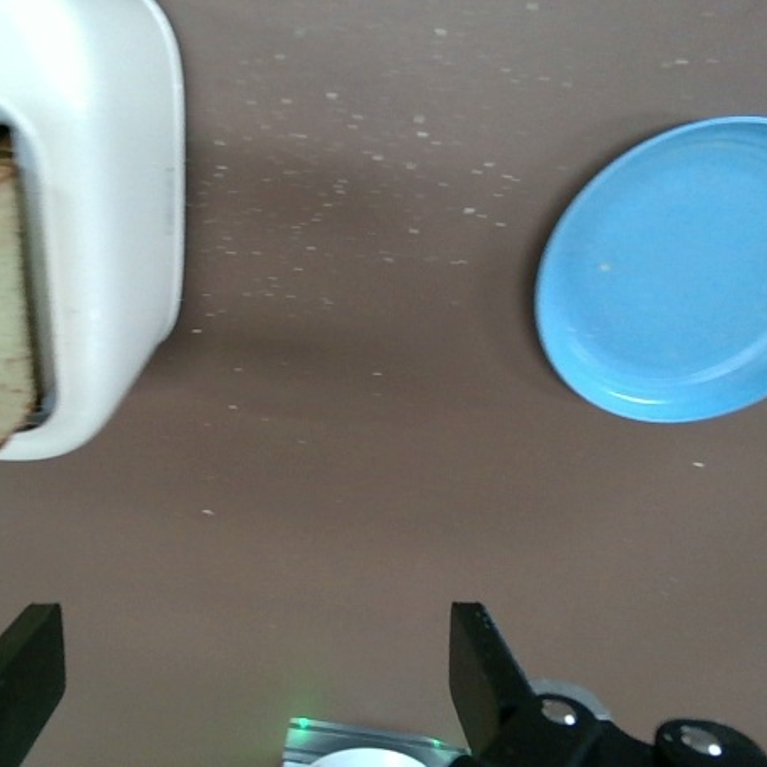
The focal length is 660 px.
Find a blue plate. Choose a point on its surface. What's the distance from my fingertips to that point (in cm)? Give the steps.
Where the fingertips would meet: at (260, 616), depth ≈ 16.4 cm
Blue plate: at (688, 277), depth ≈ 41.9 cm
Forward = object depth − fingertip depth = 41.9 − 16.4 = 25.5 cm
Right of the fingertips ≈ 26.0 cm
Down from the fingertips ≈ -12.1 cm
Straight-line distance = √(forward² + right² + down²) = √(25.5² + 26.0² + (-12.1)²) = 38.4 cm
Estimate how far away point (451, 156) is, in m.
0.40
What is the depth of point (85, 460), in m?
0.51
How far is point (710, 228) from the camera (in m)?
0.41
